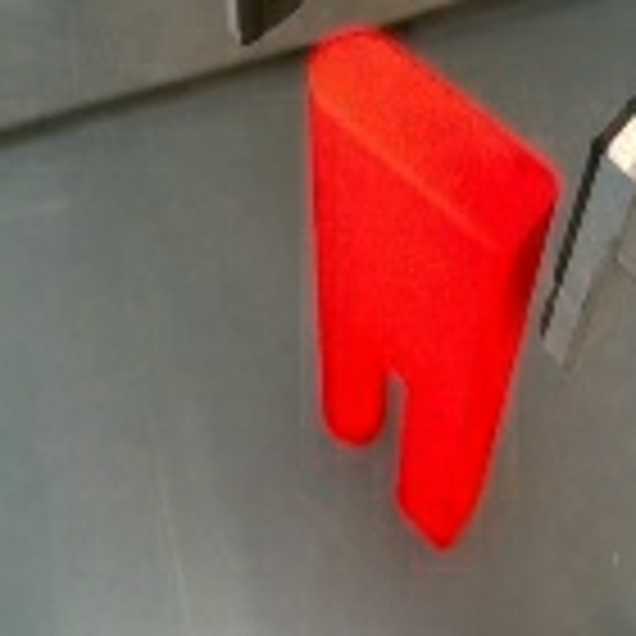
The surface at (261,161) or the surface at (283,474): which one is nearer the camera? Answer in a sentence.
Of the surface at (283,474) and the surface at (261,161), the one nearer the lens is the surface at (283,474).
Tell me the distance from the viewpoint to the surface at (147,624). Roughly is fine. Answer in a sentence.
The camera is separated from the surface at (147,624) by 20 cm.
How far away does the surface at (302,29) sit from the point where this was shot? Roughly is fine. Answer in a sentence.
The distance between the lens and the surface at (302,29) is 29 cm.
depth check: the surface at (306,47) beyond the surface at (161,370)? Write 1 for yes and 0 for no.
1
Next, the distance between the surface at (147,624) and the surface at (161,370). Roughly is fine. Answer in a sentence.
From the surface at (147,624) to the surface at (161,370) it is 6 cm.
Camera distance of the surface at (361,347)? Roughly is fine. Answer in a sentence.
The distance from the camera to the surface at (361,347) is 18 cm.
